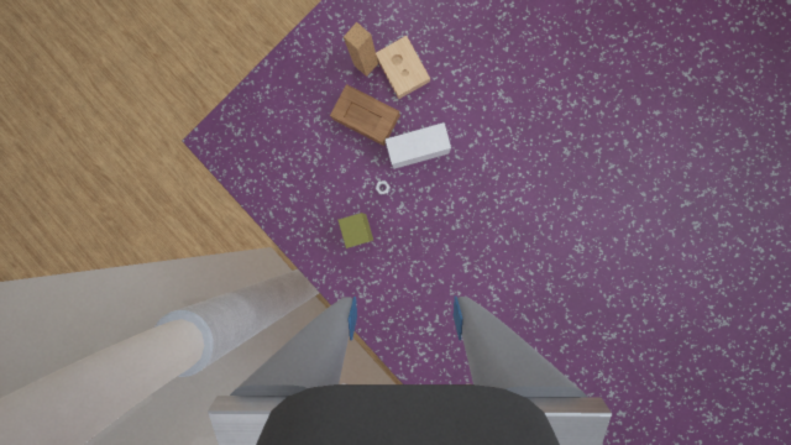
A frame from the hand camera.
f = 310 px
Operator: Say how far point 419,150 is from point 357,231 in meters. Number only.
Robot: 0.128
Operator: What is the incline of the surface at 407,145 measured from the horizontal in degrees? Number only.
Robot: 0
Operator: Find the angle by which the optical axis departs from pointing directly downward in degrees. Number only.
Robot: 4
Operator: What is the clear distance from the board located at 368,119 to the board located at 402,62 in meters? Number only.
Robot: 0.019
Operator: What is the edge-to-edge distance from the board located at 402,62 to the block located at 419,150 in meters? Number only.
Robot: 0.058
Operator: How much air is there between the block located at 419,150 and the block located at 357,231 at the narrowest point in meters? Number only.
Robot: 0.072
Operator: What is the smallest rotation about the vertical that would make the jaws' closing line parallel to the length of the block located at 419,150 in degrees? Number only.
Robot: 14
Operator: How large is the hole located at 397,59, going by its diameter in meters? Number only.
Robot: 0.015
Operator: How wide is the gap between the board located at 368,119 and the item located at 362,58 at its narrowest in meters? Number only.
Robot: 0.027
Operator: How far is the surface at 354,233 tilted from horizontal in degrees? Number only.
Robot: 0
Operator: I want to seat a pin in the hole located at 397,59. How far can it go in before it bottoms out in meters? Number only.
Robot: 0.007
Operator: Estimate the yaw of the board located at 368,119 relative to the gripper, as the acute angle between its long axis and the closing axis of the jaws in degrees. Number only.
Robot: 29
